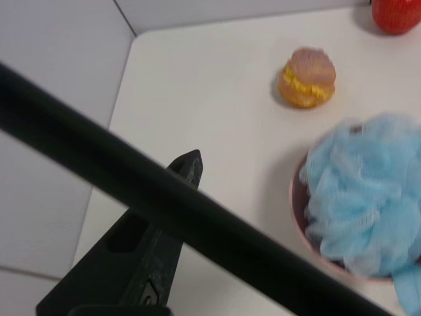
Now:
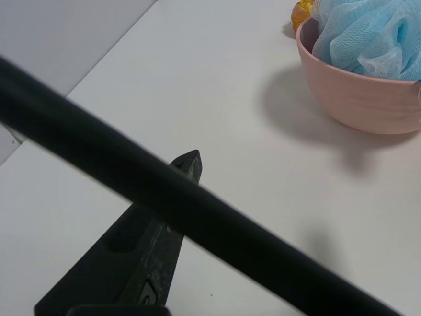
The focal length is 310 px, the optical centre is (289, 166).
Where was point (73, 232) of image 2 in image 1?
out of view
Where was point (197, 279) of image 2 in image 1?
out of view
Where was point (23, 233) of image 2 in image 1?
out of view
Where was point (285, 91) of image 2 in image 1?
[281, 192]
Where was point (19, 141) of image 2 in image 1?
hidden
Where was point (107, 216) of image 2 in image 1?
out of view
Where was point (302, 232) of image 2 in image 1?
out of view
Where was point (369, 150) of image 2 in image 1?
hidden
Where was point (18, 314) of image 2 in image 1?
out of view
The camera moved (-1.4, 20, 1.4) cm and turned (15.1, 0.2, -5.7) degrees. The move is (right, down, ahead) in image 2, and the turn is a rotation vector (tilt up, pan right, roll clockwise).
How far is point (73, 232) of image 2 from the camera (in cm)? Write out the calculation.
Match in image 1: out of view, so can't triangulate
Depth: about 21.0 cm
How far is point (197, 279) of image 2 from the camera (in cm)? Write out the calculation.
Match in image 1: out of view, so can't triangulate
Depth: about 18.6 cm
